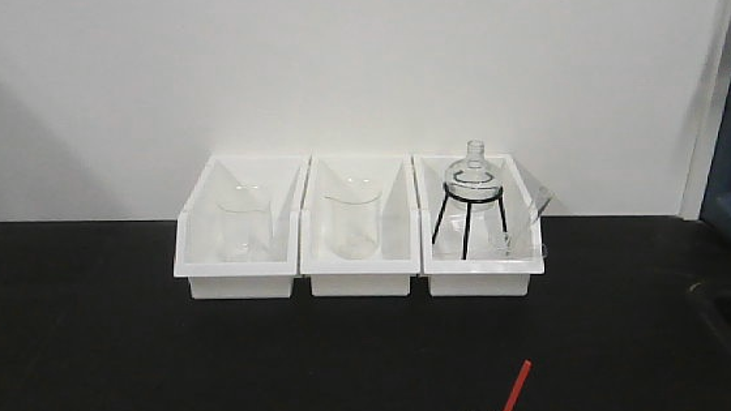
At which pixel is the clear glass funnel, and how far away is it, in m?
(525, 201), 0.885 m
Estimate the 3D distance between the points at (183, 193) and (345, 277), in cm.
34.3
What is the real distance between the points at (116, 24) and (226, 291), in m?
0.416
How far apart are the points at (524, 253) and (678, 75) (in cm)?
38.4
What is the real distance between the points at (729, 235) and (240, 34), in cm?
78.1
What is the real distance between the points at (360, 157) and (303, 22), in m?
0.222
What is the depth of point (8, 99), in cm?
95.7
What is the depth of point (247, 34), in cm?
92.3
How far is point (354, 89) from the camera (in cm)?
96.7
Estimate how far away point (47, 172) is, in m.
1.011
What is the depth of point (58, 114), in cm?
97.2
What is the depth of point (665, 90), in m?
0.982
